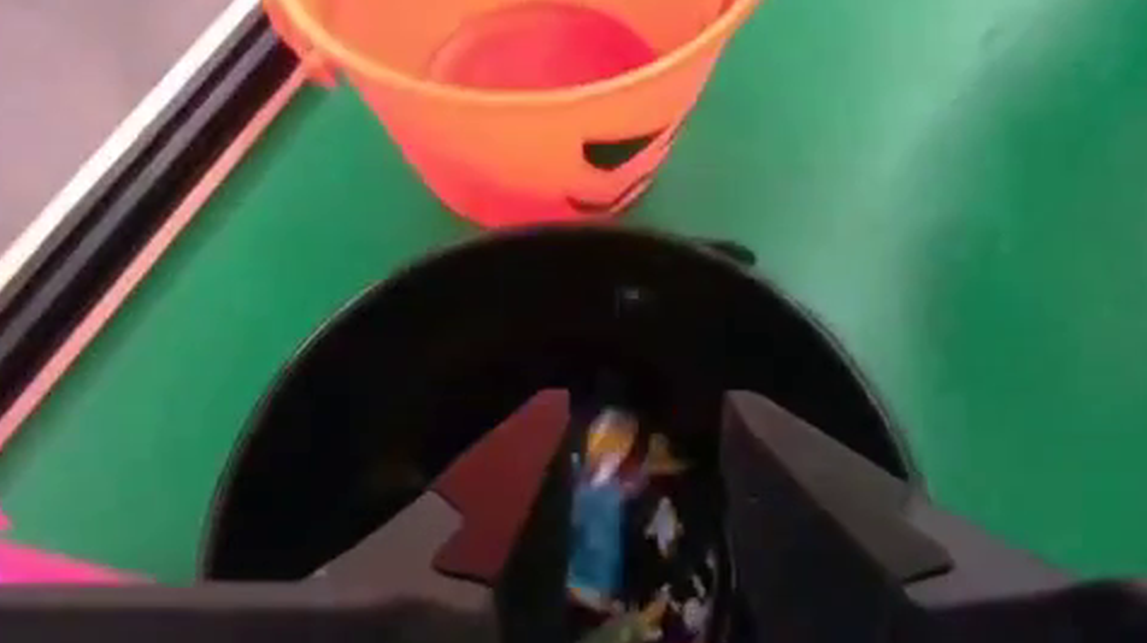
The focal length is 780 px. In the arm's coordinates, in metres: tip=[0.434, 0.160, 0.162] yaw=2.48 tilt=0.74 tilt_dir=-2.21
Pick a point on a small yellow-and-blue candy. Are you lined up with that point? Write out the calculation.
Small yellow-and-blue candy: at (606, 487)
Where the gripper would land if lowered vertically: (626, 535)
Error right in the picture ≈ -0.006 m
Error up in the picture ≈ 0.016 m
Picture right, in the arm's axes = (cos(yaw), sin(yaw)) = (cos(2.48), sin(2.48)) = (-0.789, 0.614)
Picture up, in the arm's axes = (-sin(yaw), cos(yaw)) = (-0.614, -0.789)
Move = error right × picture right + error up × picture up = -0.006 × (-0.789, 0.614) + 0.016 × (-0.614, -0.789) = (-0.005, -0.016) m
Target = tip + move = (0.434, 0.160) + (-0.005, -0.016) = (0.429, 0.144) m
Distance to move = √((-0.005)² + (-0.016)²) = 0.017 m
Lined up (within 0.02 m)? 0.017 < 0.02, so yes
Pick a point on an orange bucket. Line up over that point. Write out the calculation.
Orange bucket: at (531, 51)
Where the gripper would land if lowered vertically: (626, 535)
Error right in the picture ≈ -0.035 m
Error up in the picture ≈ 0.192 m
Picture right, in the arm's axes = (cos(yaw), sin(yaw)) = (cos(2.48), sin(2.48)) = (-0.789, 0.614)
Picture up, in the arm's axes = (-sin(yaw), cos(yaw)) = (-0.614, -0.789)
Move = error right × picture right + error up × picture up = -0.035 × (-0.789, 0.614) + 0.192 × (-0.614, -0.789) = (-0.090, -0.173) m
Target = tip + move = (0.434, 0.160) + (-0.090, -0.173) = (0.344, -0.013) m
Distance to move = √((-0.090)² + (-0.173)²) = 0.195 m
Lined up before moving (within 0.02 m)? 0.195 ≥ 0.02, so no
